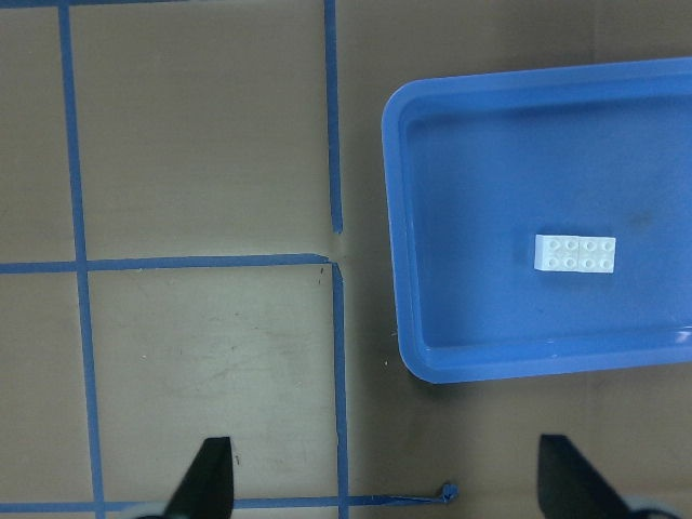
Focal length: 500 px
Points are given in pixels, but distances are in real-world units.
The segment joining the point at (218, 375) and the point at (298, 439) has a length of 4 inches.
The point at (298, 439) has a depth from the camera of 19 inches.
By my estimate, the point at (44, 434) is 19 inches from the camera.
The distance separating the point at (343, 353) and the point at (480, 487) is roughly 8 inches.
The point at (406, 196) has a depth from the camera of 18 inches.
The depth of the point at (218, 375) is 19 inches.
A string stretched from the point at (44, 434) to the point at (576, 44) would measure 25 inches.
The camera depth at the point at (480, 487) is 19 inches.
